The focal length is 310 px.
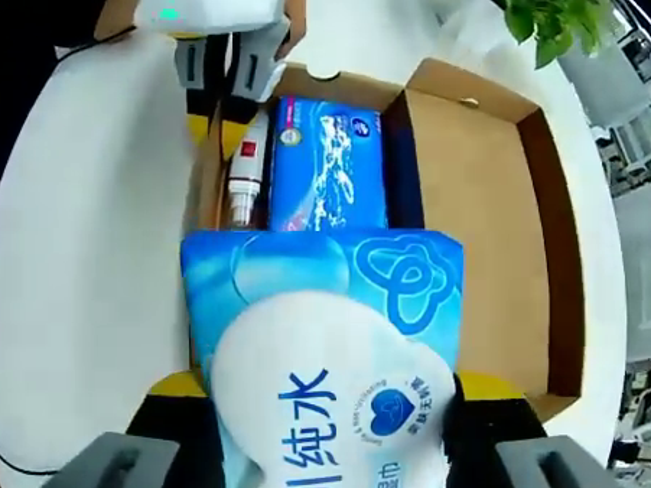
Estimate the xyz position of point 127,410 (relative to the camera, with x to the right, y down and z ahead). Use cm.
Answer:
(-17.8, 15.2, 20.2)

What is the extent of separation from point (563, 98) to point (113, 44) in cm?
100.2

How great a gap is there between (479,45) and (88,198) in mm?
671

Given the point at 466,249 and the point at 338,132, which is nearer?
the point at 466,249

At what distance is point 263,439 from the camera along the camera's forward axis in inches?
2.88

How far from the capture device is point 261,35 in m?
0.159

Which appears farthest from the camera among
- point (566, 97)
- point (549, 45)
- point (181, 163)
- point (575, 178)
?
point (566, 97)

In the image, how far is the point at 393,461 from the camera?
78 millimetres

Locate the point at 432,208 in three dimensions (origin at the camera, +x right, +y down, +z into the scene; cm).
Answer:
(8.1, -2.6, 22.0)

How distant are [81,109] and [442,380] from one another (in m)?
0.411

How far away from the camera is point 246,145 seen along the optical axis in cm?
25.3

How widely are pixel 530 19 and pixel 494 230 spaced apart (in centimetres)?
40.3

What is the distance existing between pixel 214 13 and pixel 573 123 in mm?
862

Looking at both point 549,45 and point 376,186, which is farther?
point 549,45

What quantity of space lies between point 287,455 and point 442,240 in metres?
0.085

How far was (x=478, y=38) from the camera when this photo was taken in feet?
1.397

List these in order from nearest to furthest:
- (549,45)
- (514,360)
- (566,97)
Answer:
(514,360) < (549,45) < (566,97)

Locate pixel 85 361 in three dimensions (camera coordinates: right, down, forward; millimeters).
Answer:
(-219, 110, 200)

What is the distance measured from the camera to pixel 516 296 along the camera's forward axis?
0.729 feet

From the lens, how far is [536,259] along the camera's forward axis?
237mm

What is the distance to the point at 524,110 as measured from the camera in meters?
0.252

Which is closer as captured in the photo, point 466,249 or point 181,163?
point 466,249

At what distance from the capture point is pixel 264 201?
0.830 feet
